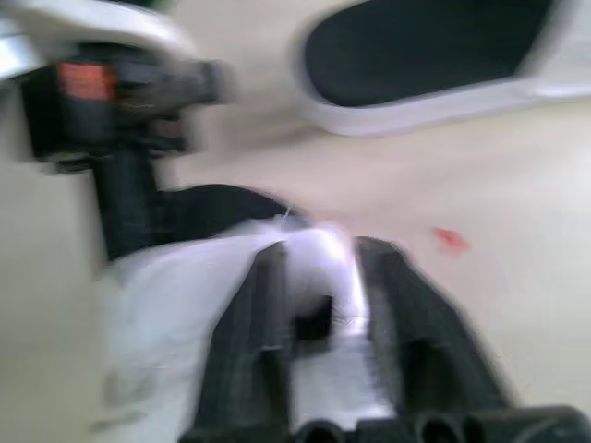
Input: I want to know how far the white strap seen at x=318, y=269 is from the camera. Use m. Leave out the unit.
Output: 0.09
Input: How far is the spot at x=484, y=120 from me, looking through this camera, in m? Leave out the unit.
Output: 0.19
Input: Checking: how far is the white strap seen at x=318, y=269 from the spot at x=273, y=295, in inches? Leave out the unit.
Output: 1
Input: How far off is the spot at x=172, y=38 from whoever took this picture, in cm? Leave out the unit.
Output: 14
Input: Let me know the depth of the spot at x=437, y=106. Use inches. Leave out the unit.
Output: 8
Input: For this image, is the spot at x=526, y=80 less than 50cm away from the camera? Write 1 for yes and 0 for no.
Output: 1
